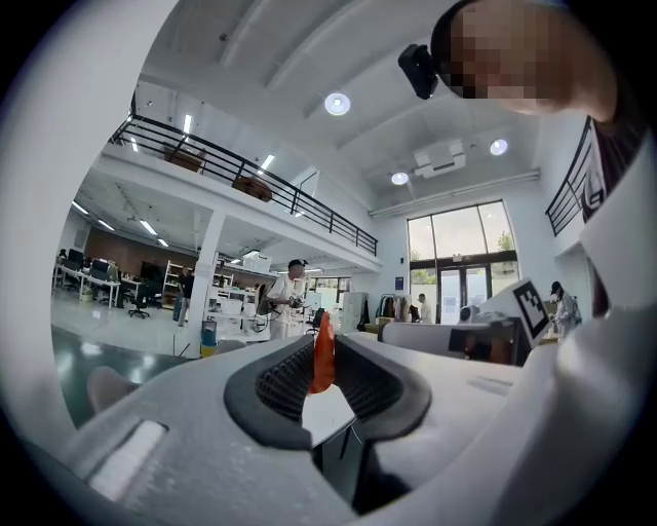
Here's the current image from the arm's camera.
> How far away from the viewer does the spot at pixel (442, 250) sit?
4.481 m
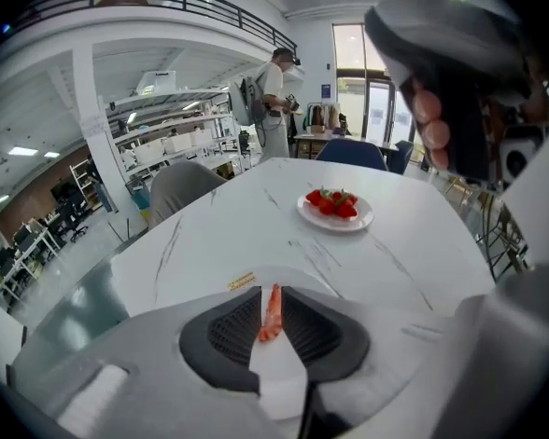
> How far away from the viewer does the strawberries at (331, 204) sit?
0.248 m
